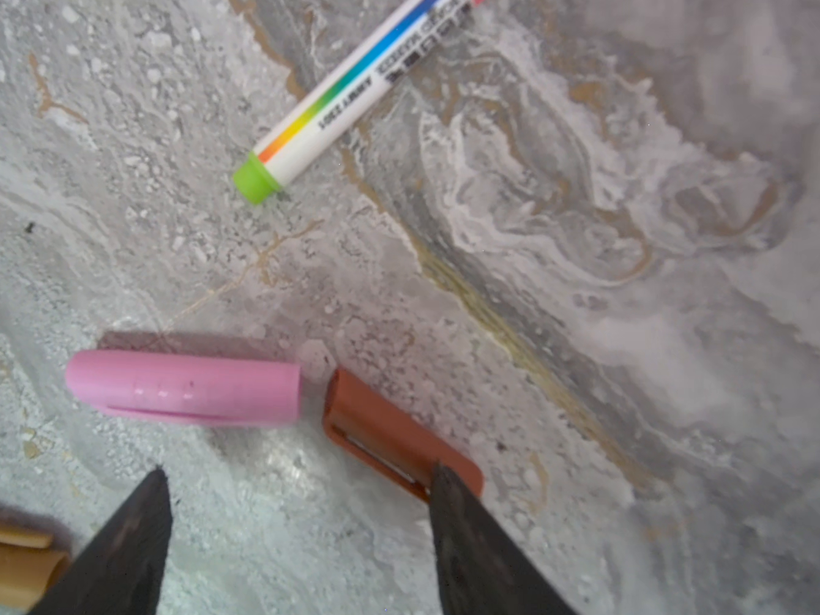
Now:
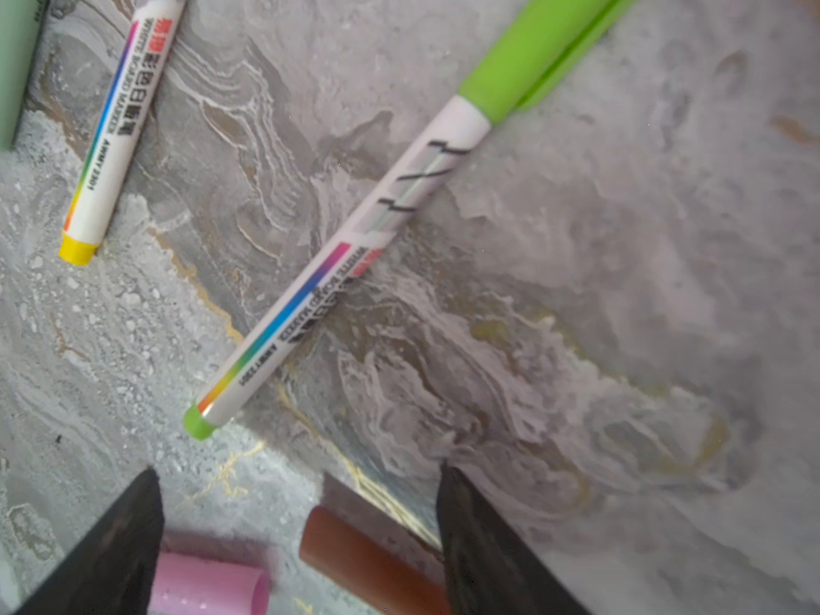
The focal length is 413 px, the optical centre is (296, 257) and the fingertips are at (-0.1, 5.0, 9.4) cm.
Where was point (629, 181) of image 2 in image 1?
out of view
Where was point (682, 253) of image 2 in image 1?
[777, 19]
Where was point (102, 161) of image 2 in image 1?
out of view
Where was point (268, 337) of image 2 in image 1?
[361, 70]
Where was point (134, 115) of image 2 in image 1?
out of view
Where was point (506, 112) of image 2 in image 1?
out of view
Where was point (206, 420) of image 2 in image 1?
[269, 173]
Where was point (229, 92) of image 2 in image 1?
out of view
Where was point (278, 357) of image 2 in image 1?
[370, 95]
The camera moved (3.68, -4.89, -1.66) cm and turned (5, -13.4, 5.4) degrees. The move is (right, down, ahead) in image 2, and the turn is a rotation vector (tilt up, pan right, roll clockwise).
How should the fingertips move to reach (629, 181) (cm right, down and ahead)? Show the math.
In image 1: out of view, so can't triangulate
Depth ≈ 8.2 cm
Right of the camera = (x − centre x) × depth ÷ focal length = (629 − 296) × 8.2 ÷ 413 = 6.6 cm
Down from the camera = (y − centre y) × depth ÷ focal length = (181 − 257) × 8.2 ÷ 413 = -1.5 cm
From the fingertips = (right, down, depth) − fingertips = (6.6, -1.5, 8.2) − (-0.1, 5.0, 9.4) = (6.7, -6.5, -1.2) cm
Would closing now pinch that exact spot? no
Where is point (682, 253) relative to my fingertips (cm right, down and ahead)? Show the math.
In image 1: (777, 19)
Lens distortion: small
With the camera's turn undone = (777, 19) rotated by (-5, 13.4, -5.4) degrees = (1010, -78)
Disparity in y = -78 − 253 = -331 px
Pixels from centre = -78 − 257 = -335 px
Depth = (focal length × move down − pixels from centre × move ahead) ÷ disparity = (413 × (-4.89) − (-335) × (-1.66)) ÷ (-331) = (-2019.57 − 556.1) ÷ (-331) = -2575.67 ÷ (-331) = 7.8 cm
Right of the camera = (x − centre x) × depth ÷ focal length = (682 − 296) × 7.8 ÷ 413 = 7.3 cm
Down from the camera = (y − centre y) × depth ÷ focal length = (253 − 257) × 7.8 ÷ 413 = -0.1 cm
From the fingertips = (right, down, depth) − fingertips = (7.3, -0.1, 7.8) − (-0.1, 5.0, 9.4) = (7.4, -5.1, -1.6) cm
Would closing now pinch that exact spot? no
